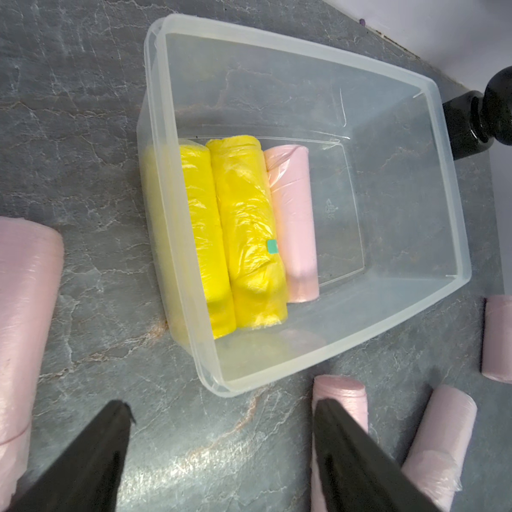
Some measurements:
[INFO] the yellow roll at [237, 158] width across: 41 mm
